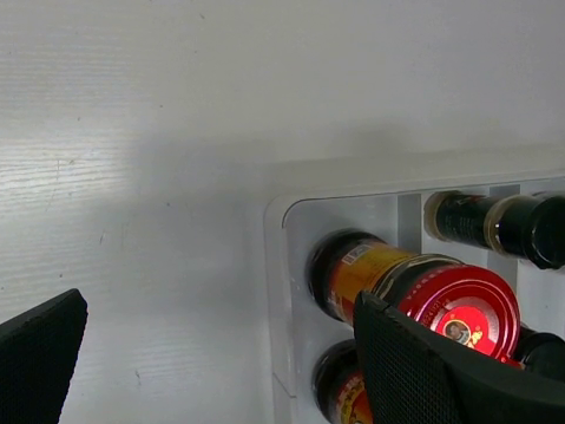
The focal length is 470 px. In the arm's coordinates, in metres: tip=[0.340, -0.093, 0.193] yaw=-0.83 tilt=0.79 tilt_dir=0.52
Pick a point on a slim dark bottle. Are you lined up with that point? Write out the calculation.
Slim dark bottle: pixel (539, 229)
Spot straight below the gripper: (173, 240)
Offset right in the picture ≈ 0.195 m
Offset up in the picture ≈ 0.014 m
Picture right, in the arm's axes = (cos(yaw), sin(yaw)) = (cos(-0.83), sin(-0.83)) = (0.675, -0.738)
Picture up, in the arm's axes = (-sin(yaw), cos(yaw)) = (0.738, 0.675)
Move = offset right × picture right + offset up × picture up = 0.195 × (0.675, -0.738) + 0.014 × (0.738, 0.675) = (0.142, -0.134) m
Target = tip + move = (0.340, -0.093) + (0.142, -0.134) = (0.482, -0.227) m
Length of the move = √(0.142² + (-0.134)²) = 0.195 m
Lined up (within 0.02 m)? 0.195 ≥ 0.02, so no
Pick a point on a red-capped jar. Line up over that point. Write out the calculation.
Red-capped jar: pixel (461, 300)
Spot straight below the gripper: (173, 240)
Offset right in the picture ≈ 0.123 m
Offset up in the picture ≈ -0.016 m
Picture right, in the arm's axes = (cos(yaw), sin(yaw)) = (cos(-0.83), sin(-0.83)) = (0.675, -0.738)
Picture up, in the arm's axes = (-sin(yaw), cos(yaw)) = (0.738, 0.675)
Move = offset right × picture right + offset up × picture up = 0.123 × (0.675, -0.738) + (-0.016) × (0.738, 0.675) = (0.071, -0.102) m
Target = tip + move = (0.340, -0.093) + (0.071, -0.102) = (0.411, -0.195) m
Length of the move = √(0.071² + (-0.102)²) = 0.124 m
Already lined up (within 0.02 m)? 0.124 ≥ 0.02, so no
